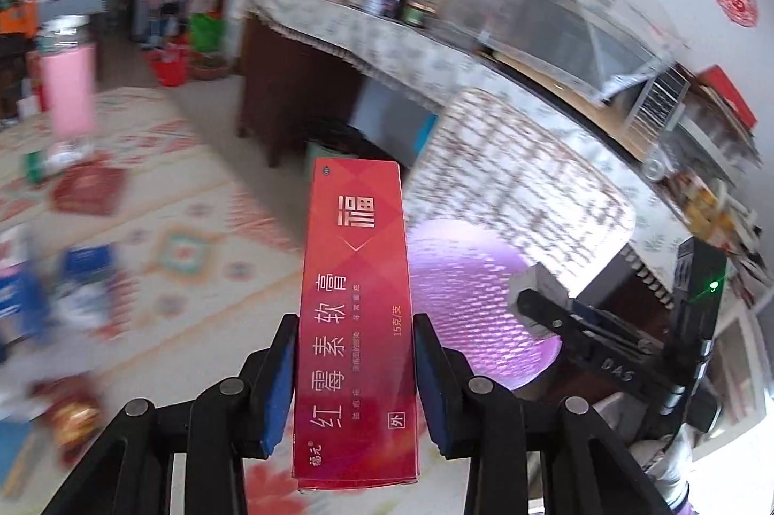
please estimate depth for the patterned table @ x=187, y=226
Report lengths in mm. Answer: Approximately 297mm
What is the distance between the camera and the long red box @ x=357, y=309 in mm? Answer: Approximately 113mm
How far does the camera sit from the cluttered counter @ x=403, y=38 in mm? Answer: Approximately 858mm
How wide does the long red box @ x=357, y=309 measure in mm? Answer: Approximately 39mm
